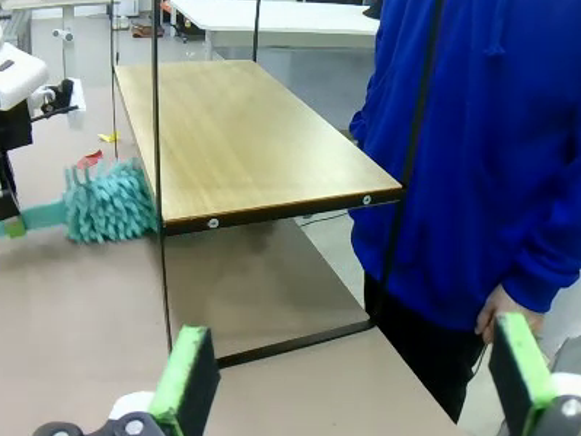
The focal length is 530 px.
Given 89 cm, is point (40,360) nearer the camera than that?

Yes

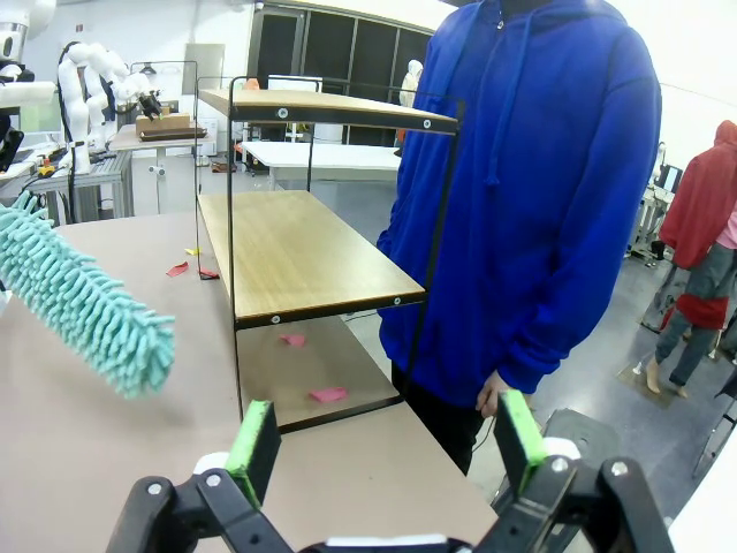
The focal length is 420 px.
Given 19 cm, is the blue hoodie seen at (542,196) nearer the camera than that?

No

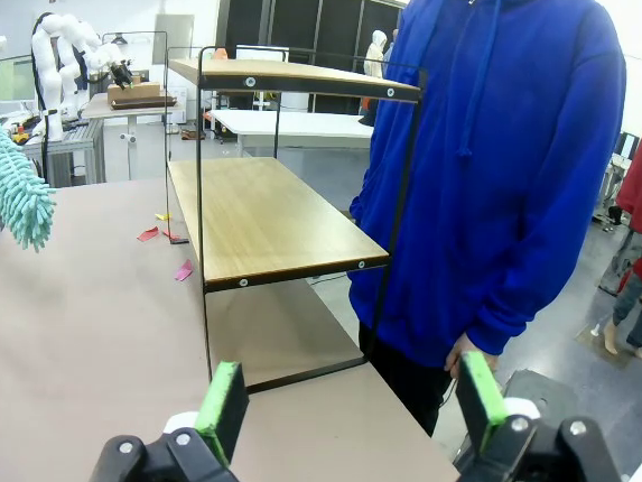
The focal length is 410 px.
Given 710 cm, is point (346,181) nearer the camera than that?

Yes

